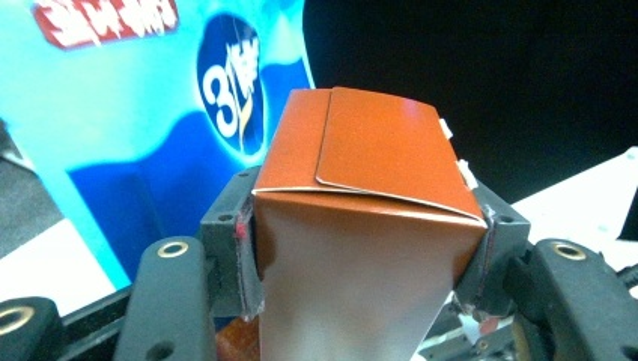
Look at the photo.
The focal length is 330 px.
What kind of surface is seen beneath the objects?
They seem to be over a white surface, with a dark area behind it.

Need to know the nearer one: pixel <434, 125> or the brown carton near <369, 226>.
the brown carton near <369, 226>

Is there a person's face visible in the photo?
No, there's no person's face in view.

Which is more close to camera, pixel <101, 279> or pixel <217, 38>?
pixel <217, 38>

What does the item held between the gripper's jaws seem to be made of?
Thin cardboard

